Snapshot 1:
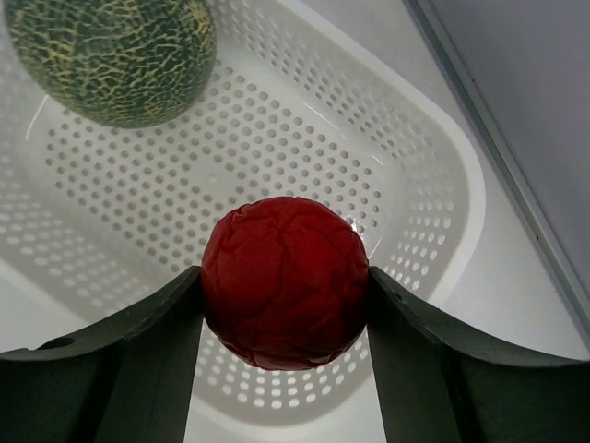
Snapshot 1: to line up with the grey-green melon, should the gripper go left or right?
left
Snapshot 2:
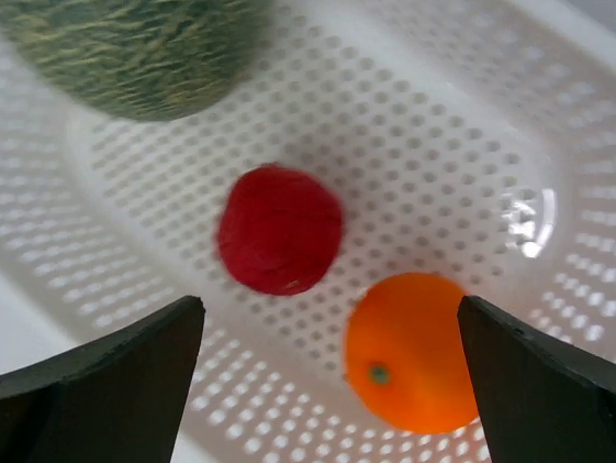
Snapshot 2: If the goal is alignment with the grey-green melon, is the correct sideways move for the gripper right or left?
left
